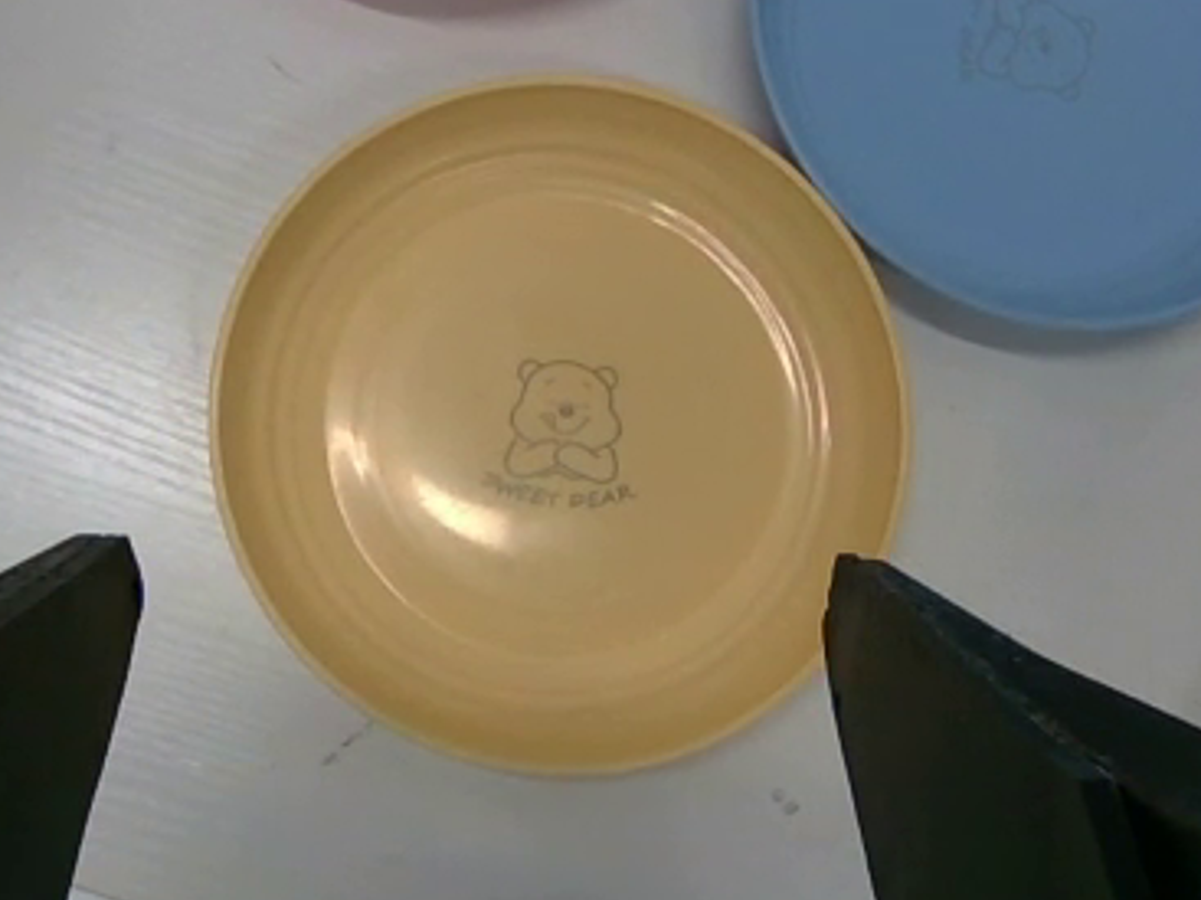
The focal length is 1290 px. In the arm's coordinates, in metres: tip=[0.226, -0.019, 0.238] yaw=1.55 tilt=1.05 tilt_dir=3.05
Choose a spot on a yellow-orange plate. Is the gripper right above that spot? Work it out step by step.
Yellow-orange plate: pixel (564, 404)
Spot straight below the gripper: (408, 620)
Error right in the picture ≈ 0.044 m
Error up in the picture ≈ 0.064 m
Picture right, in the arm's axes = (cos(yaw), sin(yaw)) = (cos(1.55), sin(1.55)) = (0.021, 1.000)
Picture up, in the arm's axes = (-sin(yaw), cos(yaw)) = (-1.000, 0.021)
Move = error right × picture right + error up × picture up = 0.044 × (0.021, 1.000) + 0.064 × (-1.000, 0.021) = (-0.063, 0.045) m
Target = tip + move = (0.226, -0.019) + (-0.063, 0.045) = (0.163, 0.026) m
Distance to move = √((-0.063)² + 0.045²) = 0.077 m
Lined up (within 0.02 m)? 0.077 ≥ 0.02, so no
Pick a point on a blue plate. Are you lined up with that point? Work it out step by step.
Blue plate: pixel (1058, 11)
Spot straight below the gripper: (408, 620)
Error right in the picture ≈ 0.206 m
Error up in the picture ≈ 0.199 m
Picture right, in the arm's axes = (cos(yaw), sin(yaw)) = (cos(1.55), sin(1.55)) = (0.021, 1.000)
Picture up, in the arm's axes = (-sin(yaw), cos(yaw)) = (-1.000, 0.021)
Move = error right × picture right + error up × picture up = 0.206 × (0.021, 1.000) + 0.199 × (-1.000, 0.021) = (-0.195, 0.210) m
Target = tip + move = (0.226, -0.019) + (-0.195, 0.210) = (0.031, 0.191) m
Distance to move = √((-0.195)² + 0.210²) = 0.287 m
Lined up (within 0.02 m)? 0.287 ≥ 0.02, so no
